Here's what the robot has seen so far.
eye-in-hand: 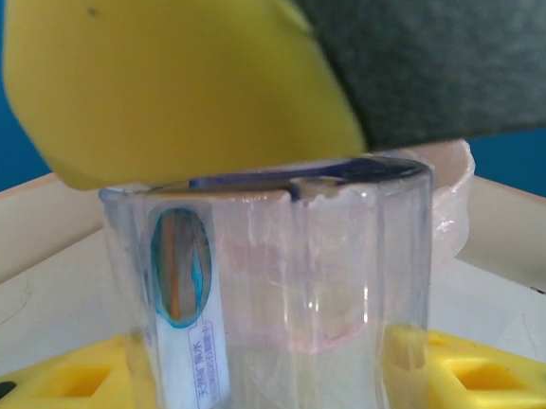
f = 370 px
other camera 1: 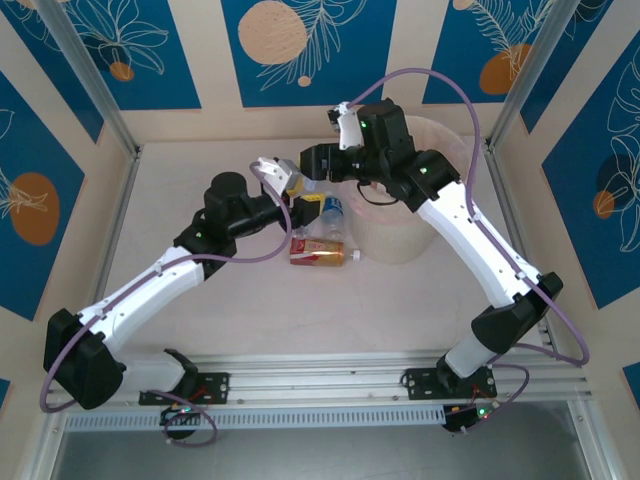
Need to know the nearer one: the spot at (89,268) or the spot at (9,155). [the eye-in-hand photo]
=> spot at (9,155)
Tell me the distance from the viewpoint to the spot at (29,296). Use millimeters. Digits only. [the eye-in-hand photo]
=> 499
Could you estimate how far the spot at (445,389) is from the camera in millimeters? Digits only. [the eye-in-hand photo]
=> 61
